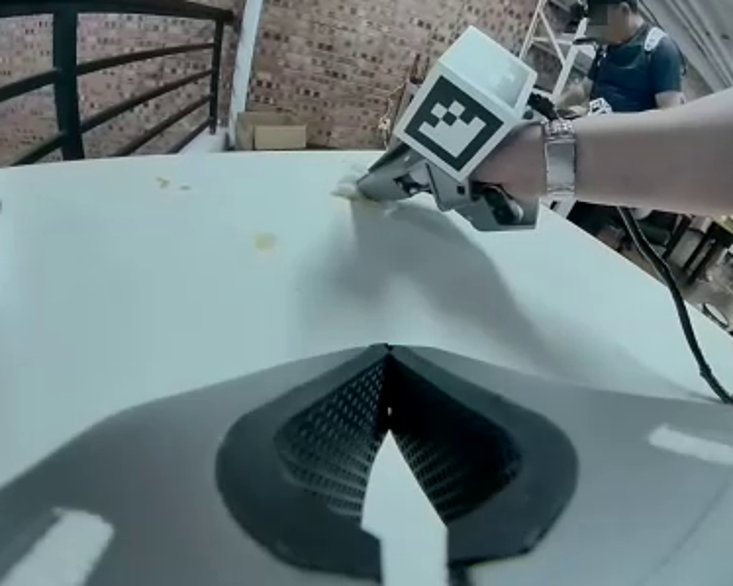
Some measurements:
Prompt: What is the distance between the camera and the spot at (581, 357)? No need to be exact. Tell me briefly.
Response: Its depth is about 210 mm.

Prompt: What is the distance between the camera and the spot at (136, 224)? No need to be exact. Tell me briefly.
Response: Its depth is about 199 mm.

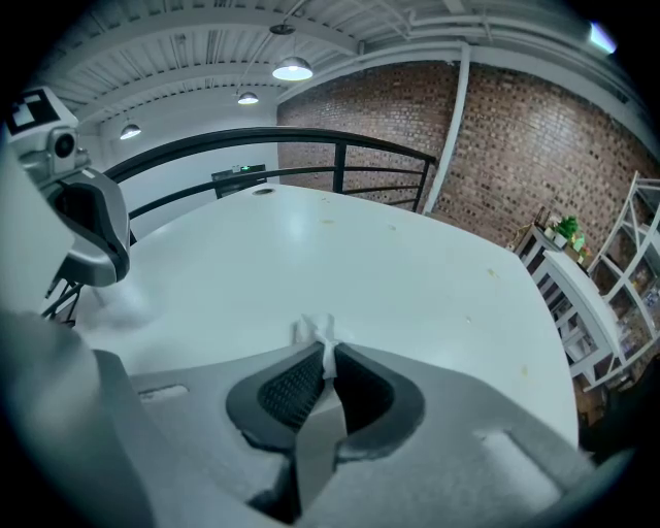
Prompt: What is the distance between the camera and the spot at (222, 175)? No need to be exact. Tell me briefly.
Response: Its depth is about 4234 mm.

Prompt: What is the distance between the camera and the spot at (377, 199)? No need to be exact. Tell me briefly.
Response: Its depth is about 2588 mm.

